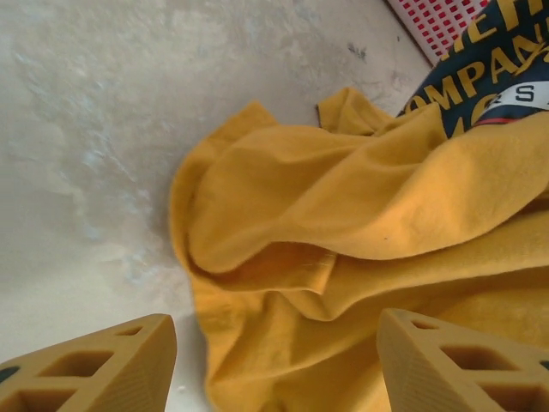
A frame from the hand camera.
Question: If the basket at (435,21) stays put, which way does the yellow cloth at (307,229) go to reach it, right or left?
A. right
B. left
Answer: A

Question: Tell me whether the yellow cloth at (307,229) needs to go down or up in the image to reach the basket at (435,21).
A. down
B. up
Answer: B

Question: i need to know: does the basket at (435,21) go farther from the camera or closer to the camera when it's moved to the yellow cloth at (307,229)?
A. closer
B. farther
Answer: A

